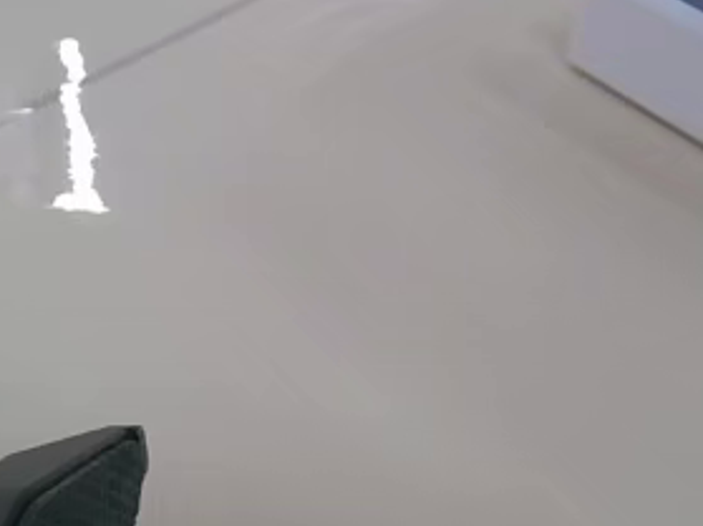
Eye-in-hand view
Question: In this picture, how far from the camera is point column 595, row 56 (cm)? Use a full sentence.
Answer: From the viewpoint of this photo, point column 595, row 56 is 27.7 centimeters away.

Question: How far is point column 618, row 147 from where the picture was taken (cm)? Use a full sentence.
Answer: In this image, the depth of point column 618, row 147 is roughly 26.1 centimeters.

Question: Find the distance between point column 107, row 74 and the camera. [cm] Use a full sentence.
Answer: The z-distance from the camera to point column 107, row 74 is 26.6 centimeters.

